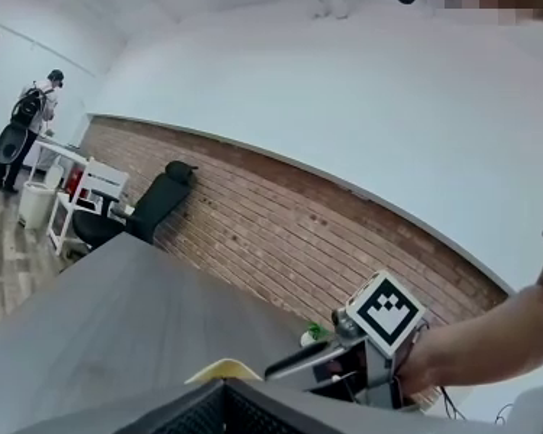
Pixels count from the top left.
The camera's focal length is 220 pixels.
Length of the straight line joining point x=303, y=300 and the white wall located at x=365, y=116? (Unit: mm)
1095 mm
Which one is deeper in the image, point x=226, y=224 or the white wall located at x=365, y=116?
point x=226, y=224
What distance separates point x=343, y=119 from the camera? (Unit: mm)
1285 mm
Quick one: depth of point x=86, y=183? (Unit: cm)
131.1 cm
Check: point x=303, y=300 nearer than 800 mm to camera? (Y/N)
N
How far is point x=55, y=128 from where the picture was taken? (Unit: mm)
2679 mm
